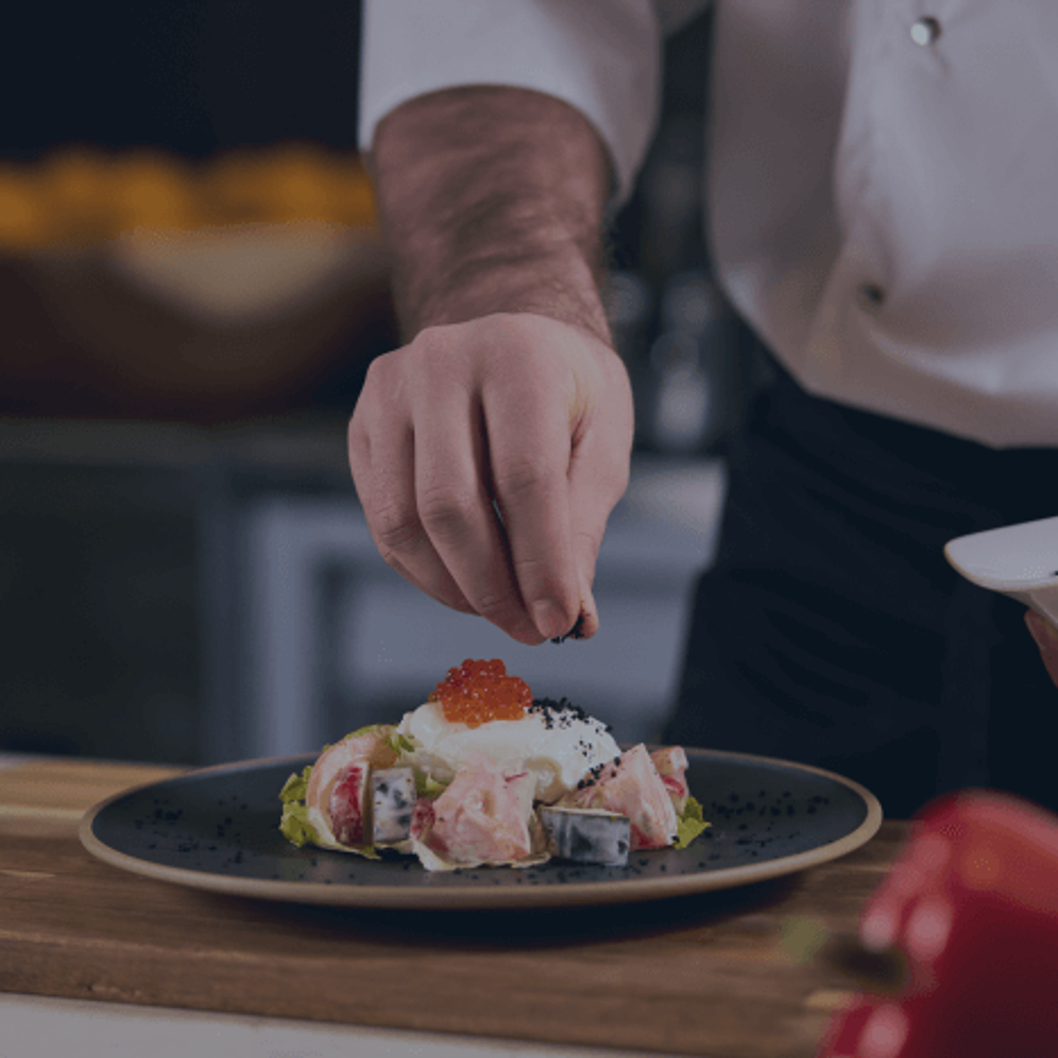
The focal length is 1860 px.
(1) Camera-to-poached egg range in m? Return JSON.
Solution: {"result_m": 0.655}
(2) At what distance from the camera does the plated salad appear in m? Return JSON.
Solution: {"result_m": 0.603}
(3) Of the two, the point at 1052,404 and the black speckled plate near 270,866, which one is farther back? Return JSON.
Solution: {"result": "point at 1052,404"}
(4) The point at 984,415 is how far from the camera in m? Return JSON.
Solution: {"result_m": 0.770}
(5) How much distance separates the camera from the point at 1016,705 in m? Return JSON.
Solution: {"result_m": 0.789}
(6) how far away is the black speckled plate near 270,866 from the point at 1052,404
(in m) Return JSON.
Solution: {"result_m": 0.366}
